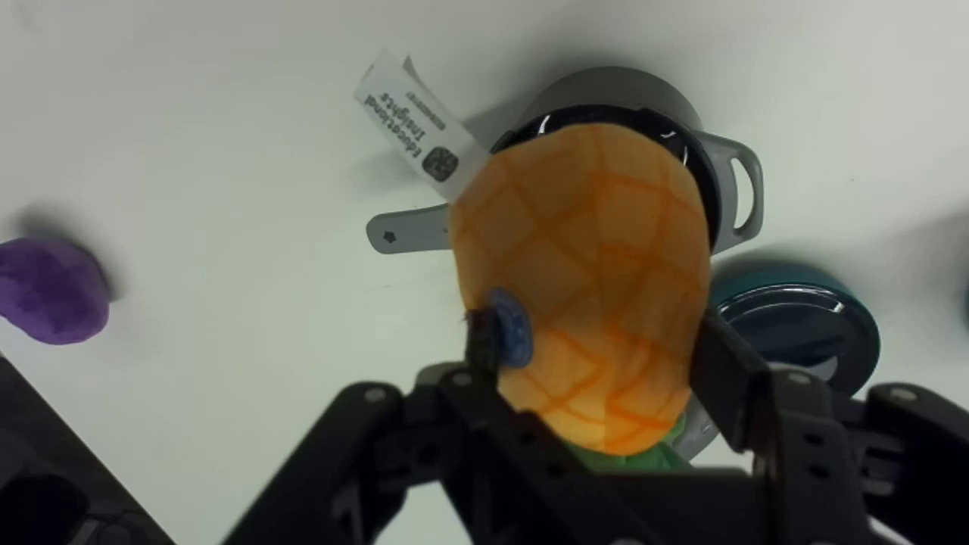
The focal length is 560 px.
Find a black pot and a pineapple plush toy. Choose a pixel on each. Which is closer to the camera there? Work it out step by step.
Black pot: pixel (618, 89), depth ≈ 25.6 cm
Pineapple plush toy: pixel (587, 281), depth ≈ 14.8 cm
Comparison: 14.8 < 25.6
Answer: pineapple plush toy
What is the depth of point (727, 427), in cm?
14.0
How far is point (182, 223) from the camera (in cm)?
41.5
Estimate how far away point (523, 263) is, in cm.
15.5
